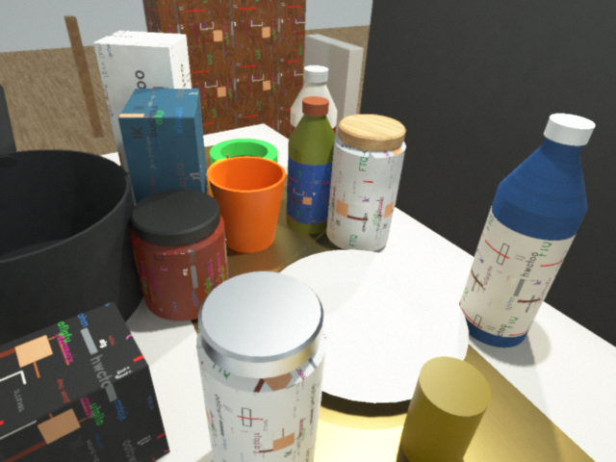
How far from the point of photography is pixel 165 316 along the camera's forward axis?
0.406 meters

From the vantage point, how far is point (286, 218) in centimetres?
56.7

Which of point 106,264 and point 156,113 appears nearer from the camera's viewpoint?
point 106,264

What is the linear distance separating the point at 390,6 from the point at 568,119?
2.097 feet

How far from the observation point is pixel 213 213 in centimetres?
38.2

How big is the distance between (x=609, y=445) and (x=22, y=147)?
263.3cm

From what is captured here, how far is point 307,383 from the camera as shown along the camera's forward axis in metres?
0.215

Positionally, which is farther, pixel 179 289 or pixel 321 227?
pixel 321 227

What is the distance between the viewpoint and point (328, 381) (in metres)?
0.351

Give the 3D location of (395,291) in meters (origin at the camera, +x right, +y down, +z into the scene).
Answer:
(0.093, 0.064, 0.458)

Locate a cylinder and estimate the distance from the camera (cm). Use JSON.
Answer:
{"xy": [444, 411], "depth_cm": 26.7}

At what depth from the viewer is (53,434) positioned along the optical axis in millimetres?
237

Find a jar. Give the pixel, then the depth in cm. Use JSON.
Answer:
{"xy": [365, 181], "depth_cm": 45.7}

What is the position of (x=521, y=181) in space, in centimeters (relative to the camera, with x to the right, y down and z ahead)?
(16.8, -3.9, 33.8)

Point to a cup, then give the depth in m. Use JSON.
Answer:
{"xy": [248, 207], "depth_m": 0.462}

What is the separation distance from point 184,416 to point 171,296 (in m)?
0.104

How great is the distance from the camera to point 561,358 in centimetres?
40.0

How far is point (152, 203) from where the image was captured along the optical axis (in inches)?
15.39

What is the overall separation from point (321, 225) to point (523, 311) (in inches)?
9.88

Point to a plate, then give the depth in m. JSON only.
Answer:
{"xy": [380, 322], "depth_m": 0.420}

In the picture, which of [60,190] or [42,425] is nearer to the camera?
[42,425]
